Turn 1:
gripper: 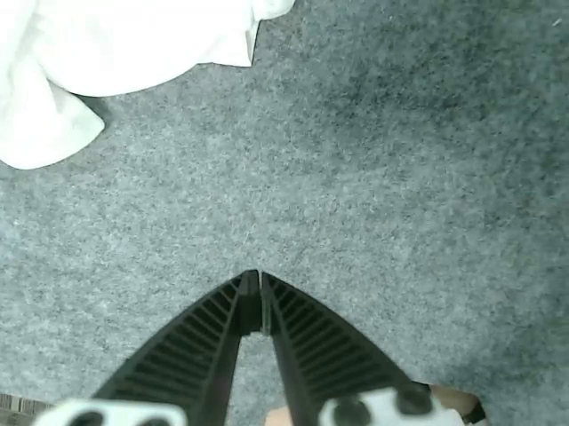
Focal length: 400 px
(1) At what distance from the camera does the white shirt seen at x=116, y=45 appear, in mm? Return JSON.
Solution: {"answer_mm": 164}
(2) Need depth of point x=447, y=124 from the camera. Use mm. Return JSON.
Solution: {"answer_mm": 191}
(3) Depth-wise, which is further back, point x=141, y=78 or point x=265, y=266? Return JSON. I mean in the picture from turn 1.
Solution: {"answer": "point x=265, y=266"}
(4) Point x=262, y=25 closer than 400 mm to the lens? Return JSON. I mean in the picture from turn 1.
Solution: {"answer": true}
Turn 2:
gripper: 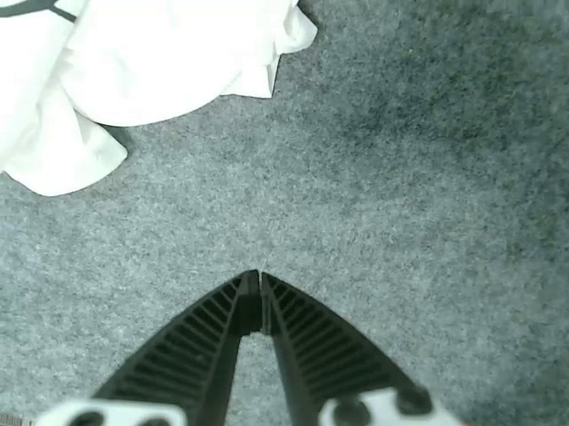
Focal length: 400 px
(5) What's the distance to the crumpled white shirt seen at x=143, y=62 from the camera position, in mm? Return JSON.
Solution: {"answer_mm": 166}
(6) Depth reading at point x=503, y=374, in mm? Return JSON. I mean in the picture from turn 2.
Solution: {"answer_mm": 221}
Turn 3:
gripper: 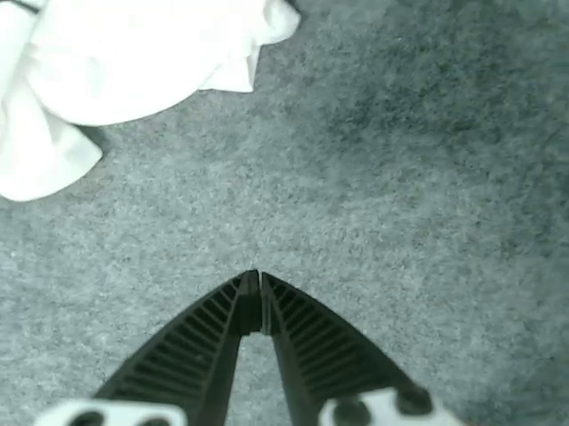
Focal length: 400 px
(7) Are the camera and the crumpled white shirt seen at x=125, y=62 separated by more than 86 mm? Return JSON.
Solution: {"answer": true}
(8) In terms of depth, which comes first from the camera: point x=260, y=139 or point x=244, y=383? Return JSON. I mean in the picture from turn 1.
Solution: {"answer": "point x=260, y=139"}
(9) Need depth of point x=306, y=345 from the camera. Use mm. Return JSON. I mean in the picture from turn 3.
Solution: {"answer_mm": 98}
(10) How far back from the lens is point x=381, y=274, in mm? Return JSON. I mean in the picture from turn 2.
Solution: {"answer_mm": 209}
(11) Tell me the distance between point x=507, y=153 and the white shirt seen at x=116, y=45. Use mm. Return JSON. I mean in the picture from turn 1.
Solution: {"answer_mm": 183}
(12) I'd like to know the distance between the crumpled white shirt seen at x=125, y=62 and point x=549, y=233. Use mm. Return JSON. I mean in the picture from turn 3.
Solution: {"answer_mm": 204}
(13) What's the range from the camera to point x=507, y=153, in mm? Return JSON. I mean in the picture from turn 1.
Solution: {"answer_mm": 195}
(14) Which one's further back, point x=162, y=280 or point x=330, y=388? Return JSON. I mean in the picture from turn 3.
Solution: {"answer": "point x=162, y=280"}
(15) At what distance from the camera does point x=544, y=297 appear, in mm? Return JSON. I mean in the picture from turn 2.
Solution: {"answer_mm": 210}
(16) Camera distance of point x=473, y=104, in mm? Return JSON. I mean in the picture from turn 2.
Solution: {"answer_mm": 182}
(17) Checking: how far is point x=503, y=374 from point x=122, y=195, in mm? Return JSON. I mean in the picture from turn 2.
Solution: {"answer_mm": 225}
